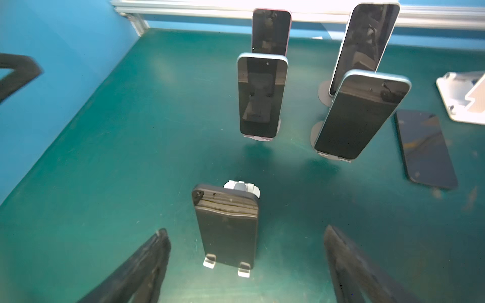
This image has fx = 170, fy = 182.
To push the dark phone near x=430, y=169 toward the gripper, which side of it should your hand go on, left or right, as seen from the camera? Format: JSON
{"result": "right"}
With the camera turning rightward, would whatever is at the centre of the current view leave the shot later or earlier than the dark phone? Format: JSON
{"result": "earlier"}
